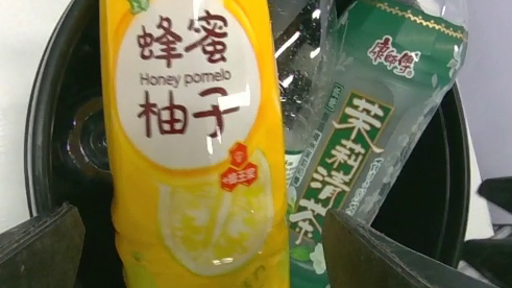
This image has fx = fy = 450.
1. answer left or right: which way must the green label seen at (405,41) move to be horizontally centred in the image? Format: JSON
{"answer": "left"}
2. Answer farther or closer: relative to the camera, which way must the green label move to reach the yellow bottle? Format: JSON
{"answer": "closer"}
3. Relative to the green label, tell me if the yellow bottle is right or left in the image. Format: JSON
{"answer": "left"}
